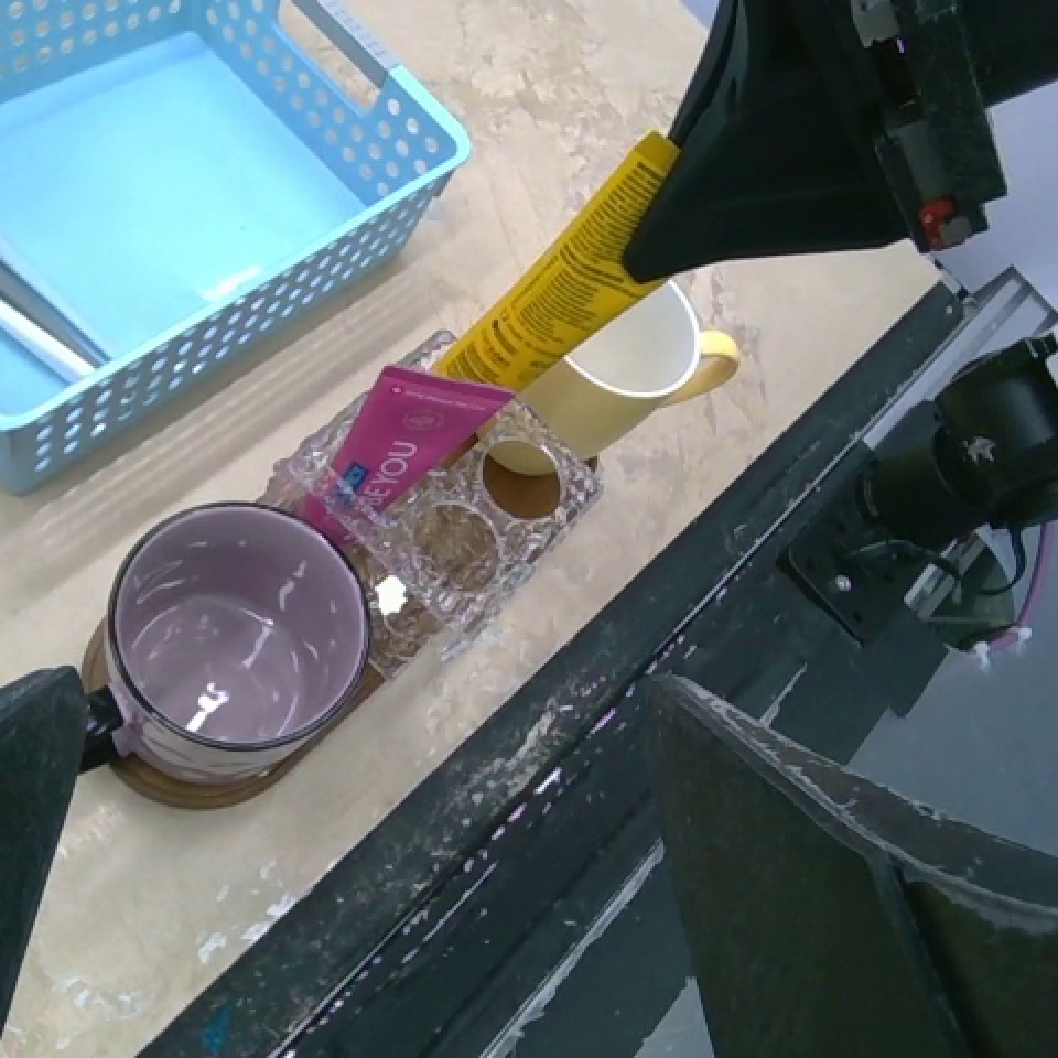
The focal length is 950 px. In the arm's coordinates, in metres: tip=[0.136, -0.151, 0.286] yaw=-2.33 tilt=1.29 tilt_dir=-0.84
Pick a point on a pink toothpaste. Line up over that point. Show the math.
Pink toothpaste: at (426, 408)
Going straight down, the gripper lands at: (180, 869)
Error right in the picture ≈ 0.050 m
Error up in the picture ≈ 0.132 m
Picture right, in the arm's axes = (cos(yaw), sin(yaw)) = (cos(-2.33), sin(-2.33)) = (-0.688, -0.725)
Picture up, in the arm's axes = (-sin(yaw), cos(yaw)) = (0.725, -0.688)
Move = error right × picture right + error up × picture up = 0.050 × (-0.688, -0.725) + 0.132 × (0.725, -0.688) = (0.061, -0.127) m
Goal = tip + move = (0.136, -0.151) + (0.061, -0.127) = (0.197, -0.278) m
Length of the move = √(0.061² + (-0.127)²) = 0.141 m
Lined up to begin with (within 0.02 m)? 0.141 ≥ 0.02, so no
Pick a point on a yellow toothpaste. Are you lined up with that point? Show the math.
Yellow toothpaste: at (574, 292)
Going straight down, the gripper lands at: (180, 869)
Error right in the picture ≈ 0.085 m
Error up in the picture ≈ 0.157 m
Picture right, in the arm's axes = (cos(yaw), sin(yaw)) = (cos(-2.33), sin(-2.33)) = (-0.688, -0.725)
Picture up, in the arm's axes = (-sin(yaw), cos(yaw)) = (0.725, -0.688)
Move = error right × picture right + error up × picture up = 0.085 × (-0.688, -0.725) + 0.157 × (0.725, -0.688) = (0.055, -0.170) m
Goal = tip + move = (0.136, -0.151) + (0.055, -0.170) = (0.191, -0.321) m
Length of the move = √(0.055² + (-0.170)²) = 0.179 m
Lined up (within 0.02 m)? 0.179 ≥ 0.02, so no
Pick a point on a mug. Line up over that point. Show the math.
Mug: at (653, 362)
Going straight down, the gripper lands at: (180, 869)
Error right in the picture ≈ 0.170 m
Error up in the picture ≈ 0.206 m
Picture right, in the arm's axes = (cos(yaw), sin(yaw)) = (cos(-2.33), sin(-2.33)) = (-0.688, -0.725)
Picture up, in the arm's axes = (-sin(yaw), cos(yaw)) = (0.725, -0.688)
Move = error right × picture right + error up × picture up = 0.170 × (-0.688, -0.725) + 0.206 × (0.725, -0.688) = (0.032, -0.265) m
Goal = tip + move = (0.136, -0.151) + (0.032, -0.265) = (0.168, -0.416) m
Length of the move = √(0.032² + (-0.265)²) = 0.267 m
Lined up to begin with (within 0.02 m)? 0.267 ≥ 0.02, so no
